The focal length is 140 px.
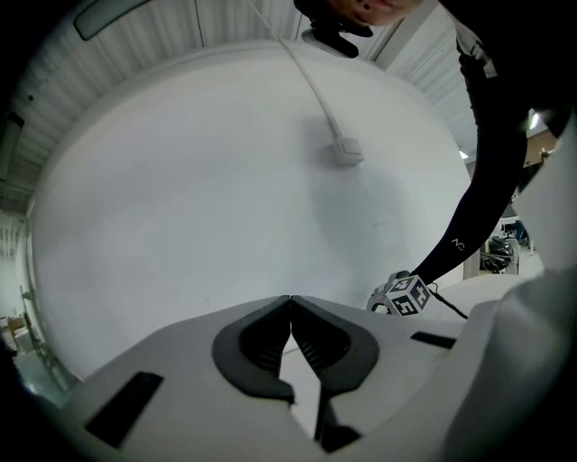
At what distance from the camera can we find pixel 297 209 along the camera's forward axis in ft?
1.200

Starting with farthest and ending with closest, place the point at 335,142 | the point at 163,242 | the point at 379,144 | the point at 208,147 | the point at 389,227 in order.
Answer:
the point at 379,144
the point at 389,227
the point at 335,142
the point at 208,147
the point at 163,242

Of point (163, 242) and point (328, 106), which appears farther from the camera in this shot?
point (328, 106)

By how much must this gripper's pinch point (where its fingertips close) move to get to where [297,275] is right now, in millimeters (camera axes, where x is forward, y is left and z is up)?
(238, -14, -67)

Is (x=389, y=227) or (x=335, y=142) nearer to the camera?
(x=335, y=142)

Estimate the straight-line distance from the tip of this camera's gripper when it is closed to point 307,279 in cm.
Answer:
25.8

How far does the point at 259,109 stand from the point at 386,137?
0.558 meters

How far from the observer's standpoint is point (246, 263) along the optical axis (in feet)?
1.082

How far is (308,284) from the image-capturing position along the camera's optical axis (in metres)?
0.351

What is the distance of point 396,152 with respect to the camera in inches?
18.69

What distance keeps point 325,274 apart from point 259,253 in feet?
0.619

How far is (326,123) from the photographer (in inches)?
16.43

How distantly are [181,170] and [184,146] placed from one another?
8.7 cm

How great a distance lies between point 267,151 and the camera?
1.203 feet

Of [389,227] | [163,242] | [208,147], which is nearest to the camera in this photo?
[163,242]

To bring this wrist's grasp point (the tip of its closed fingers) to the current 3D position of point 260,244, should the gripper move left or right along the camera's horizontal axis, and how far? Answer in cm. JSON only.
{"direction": "left", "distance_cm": 8.0}

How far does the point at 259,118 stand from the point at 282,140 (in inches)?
4.75

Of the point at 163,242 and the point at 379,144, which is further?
the point at 379,144

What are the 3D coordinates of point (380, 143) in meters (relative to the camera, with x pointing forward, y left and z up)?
(0.461, -0.395, 0.374)

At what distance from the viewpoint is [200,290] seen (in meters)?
0.303

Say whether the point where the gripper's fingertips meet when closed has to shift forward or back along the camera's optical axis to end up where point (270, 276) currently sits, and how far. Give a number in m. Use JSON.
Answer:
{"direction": "forward", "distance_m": 0.227}

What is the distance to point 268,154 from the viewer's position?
1.201ft

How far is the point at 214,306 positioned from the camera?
30.4 centimetres

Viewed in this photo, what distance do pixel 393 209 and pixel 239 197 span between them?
0.527 meters

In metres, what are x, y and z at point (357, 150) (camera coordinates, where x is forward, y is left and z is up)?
(0.376, -0.221, 0.257)

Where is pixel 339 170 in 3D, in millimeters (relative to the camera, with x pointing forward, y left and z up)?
(403, -163, 193)

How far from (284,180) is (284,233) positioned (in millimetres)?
146
